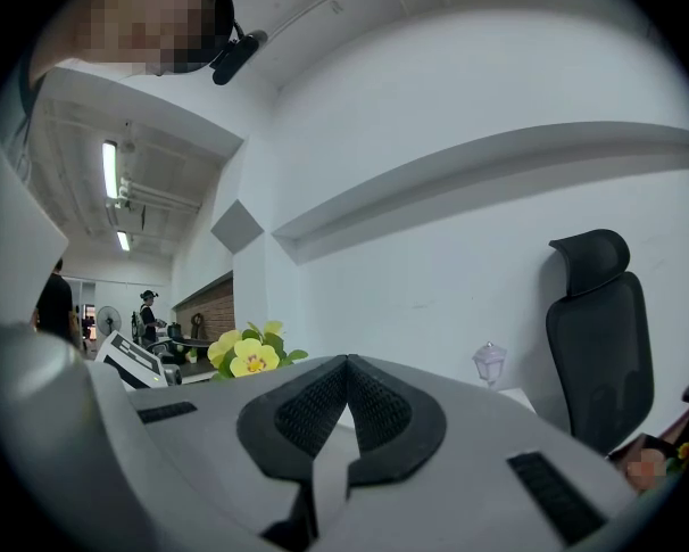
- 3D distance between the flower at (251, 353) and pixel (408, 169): 61.2cm
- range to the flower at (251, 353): 16.0cm
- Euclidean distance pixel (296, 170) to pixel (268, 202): 22.4cm
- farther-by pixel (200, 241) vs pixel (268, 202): 99.2cm
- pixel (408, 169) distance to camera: 47.8cm
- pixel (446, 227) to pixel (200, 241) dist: 256.6cm
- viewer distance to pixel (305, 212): 66.8cm
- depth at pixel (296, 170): 73.2cm
